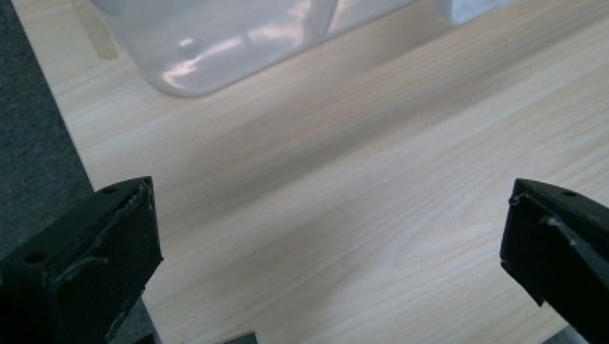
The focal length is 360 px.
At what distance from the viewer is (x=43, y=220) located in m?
0.72

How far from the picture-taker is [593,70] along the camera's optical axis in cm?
21.2

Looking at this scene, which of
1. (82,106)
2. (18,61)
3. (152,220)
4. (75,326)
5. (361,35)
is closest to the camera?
(75,326)

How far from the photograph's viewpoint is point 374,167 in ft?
0.61

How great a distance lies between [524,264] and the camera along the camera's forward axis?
85mm

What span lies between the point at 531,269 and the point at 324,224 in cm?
10.4

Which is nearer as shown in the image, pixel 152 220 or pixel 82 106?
pixel 152 220

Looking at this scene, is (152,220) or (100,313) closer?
(100,313)

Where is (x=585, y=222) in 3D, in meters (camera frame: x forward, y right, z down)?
(0.069, 0.055, 0.010)

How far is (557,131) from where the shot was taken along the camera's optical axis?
0.663ft

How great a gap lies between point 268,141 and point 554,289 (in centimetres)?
13.4

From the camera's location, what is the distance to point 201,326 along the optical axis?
16.2cm

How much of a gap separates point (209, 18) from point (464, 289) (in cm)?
19.4

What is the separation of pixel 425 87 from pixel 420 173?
0.05 meters

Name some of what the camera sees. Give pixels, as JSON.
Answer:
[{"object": "clear plastic tiered storage box", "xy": [221, 31]}]

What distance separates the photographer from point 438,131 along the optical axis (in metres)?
0.19

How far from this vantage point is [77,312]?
61mm

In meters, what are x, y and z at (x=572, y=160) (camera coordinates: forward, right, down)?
(0.200, 0.150, -0.006)
